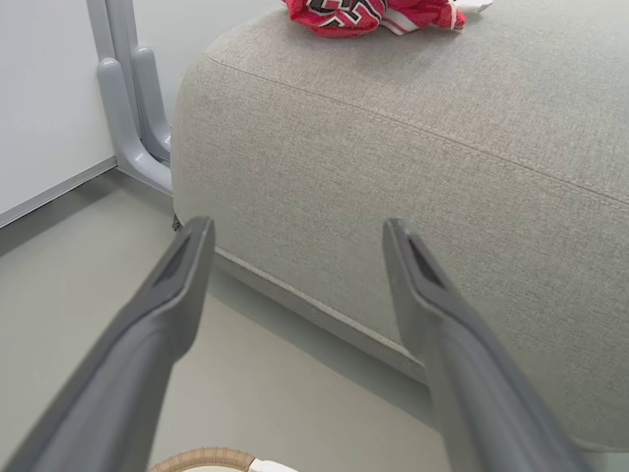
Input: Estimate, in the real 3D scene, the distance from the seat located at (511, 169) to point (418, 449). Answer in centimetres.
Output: 34.7 cm
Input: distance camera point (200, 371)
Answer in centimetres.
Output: 53.6 cm
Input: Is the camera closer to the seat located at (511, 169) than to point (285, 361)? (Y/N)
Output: Y
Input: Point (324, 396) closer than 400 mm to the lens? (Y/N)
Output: N
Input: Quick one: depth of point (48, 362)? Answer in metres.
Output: 0.515 m
